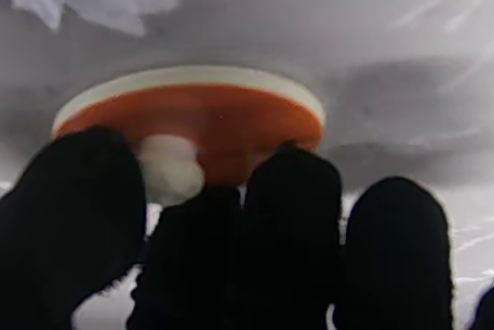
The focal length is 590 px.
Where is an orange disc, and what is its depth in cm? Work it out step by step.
Position in the image: (237, 109)
Endpoints: (68, 103), (320, 139)
Size in pixels = √((320 - 68)² + (139 - 103)²) = 255 px
True size ≈ 4.4 cm
Depth = focal length · true size / size in pixels = 590 · 4.4 / 255 = 10.2 cm
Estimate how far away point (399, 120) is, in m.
0.098
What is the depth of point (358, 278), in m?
0.105
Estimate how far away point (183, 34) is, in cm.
8.3
